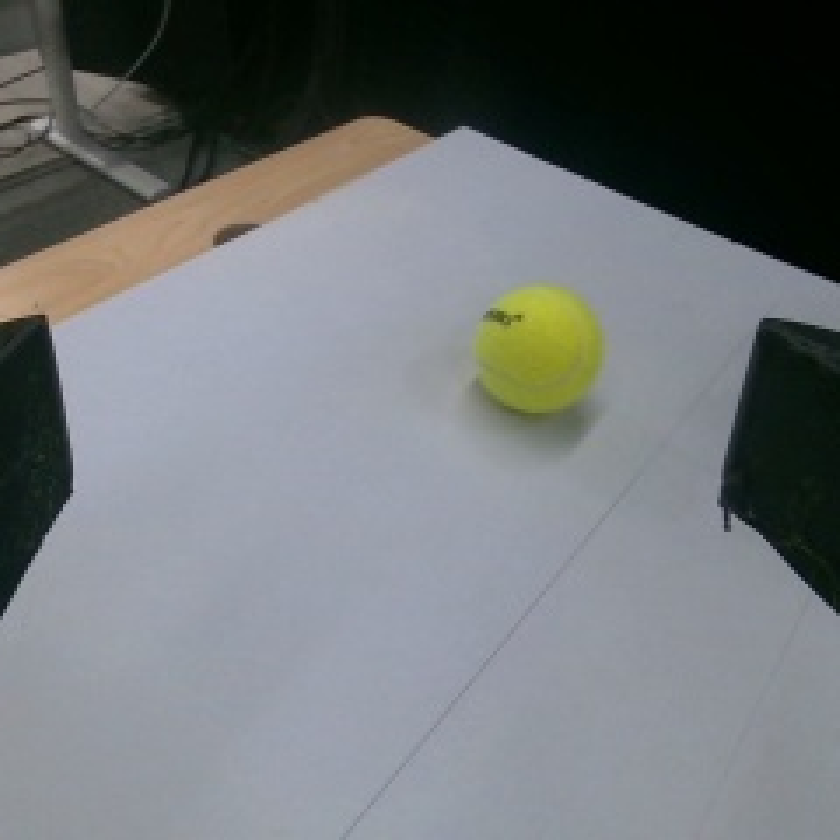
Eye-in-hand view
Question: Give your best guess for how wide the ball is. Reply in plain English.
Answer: The physical width of the ball comes out to 2.5 inches.

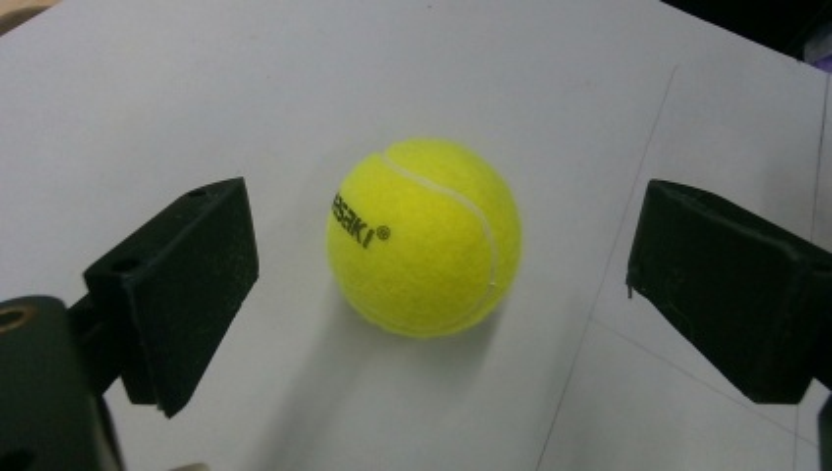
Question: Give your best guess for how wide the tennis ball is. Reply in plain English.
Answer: The physical width of the tennis ball comes out to 2.4 inches.

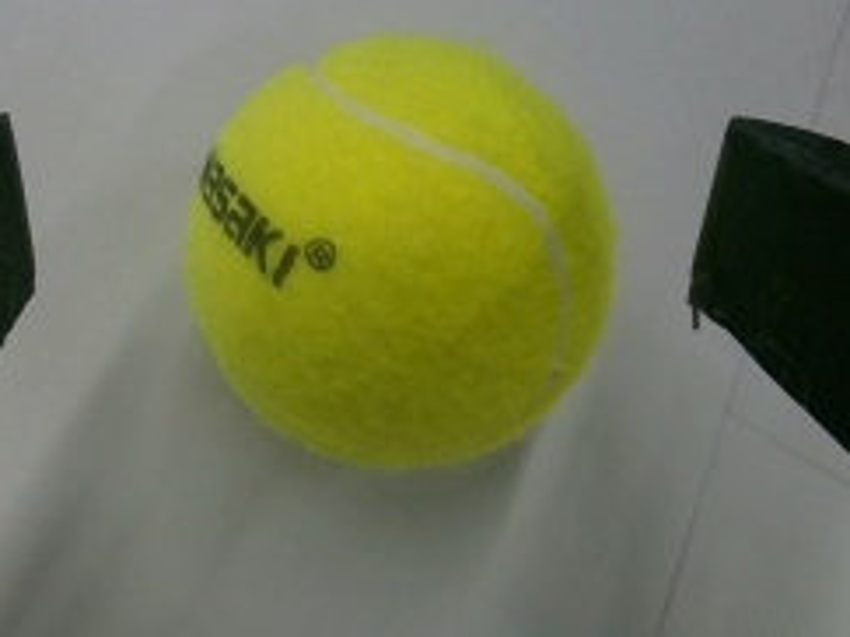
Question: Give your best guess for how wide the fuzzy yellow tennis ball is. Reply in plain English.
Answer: The physical width of the fuzzy yellow tennis ball comes out to 2.3 inches.

